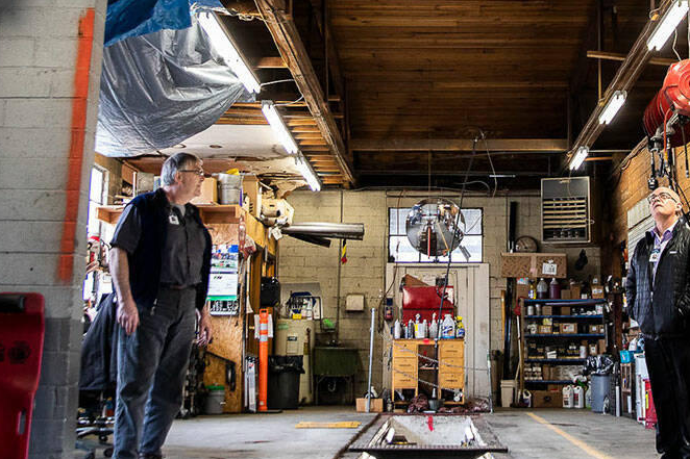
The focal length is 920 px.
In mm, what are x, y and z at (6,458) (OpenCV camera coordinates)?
(-1441, 973, 4181)

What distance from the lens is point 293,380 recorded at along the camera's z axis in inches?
510

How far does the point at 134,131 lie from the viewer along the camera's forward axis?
24.6 ft

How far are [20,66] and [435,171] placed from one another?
10.9 metres

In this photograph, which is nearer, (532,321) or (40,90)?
(40,90)

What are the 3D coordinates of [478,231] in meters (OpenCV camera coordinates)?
(2.23, 0.03, 15.29)

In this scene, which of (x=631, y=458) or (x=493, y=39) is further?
(x=493, y=39)

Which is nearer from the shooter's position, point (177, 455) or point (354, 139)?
point (177, 455)

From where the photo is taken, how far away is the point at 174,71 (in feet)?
23.3

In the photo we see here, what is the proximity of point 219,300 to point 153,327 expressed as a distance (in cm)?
643

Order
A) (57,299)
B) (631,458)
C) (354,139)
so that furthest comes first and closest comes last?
(354,139) → (631,458) → (57,299)

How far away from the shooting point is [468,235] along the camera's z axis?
1530cm

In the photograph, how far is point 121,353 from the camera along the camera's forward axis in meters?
4.93

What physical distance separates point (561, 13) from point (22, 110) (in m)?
7.13

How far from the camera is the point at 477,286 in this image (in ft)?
49.7

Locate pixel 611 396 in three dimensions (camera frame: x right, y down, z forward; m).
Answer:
(3.44, 2.15, 11.91)

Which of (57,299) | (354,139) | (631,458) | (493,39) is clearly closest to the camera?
(57,299)

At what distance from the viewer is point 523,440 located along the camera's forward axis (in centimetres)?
782

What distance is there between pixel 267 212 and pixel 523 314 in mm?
4666

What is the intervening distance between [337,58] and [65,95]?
725 centimetres

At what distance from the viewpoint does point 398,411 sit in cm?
1130

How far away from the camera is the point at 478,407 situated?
12.2 m

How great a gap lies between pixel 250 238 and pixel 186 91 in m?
4.70
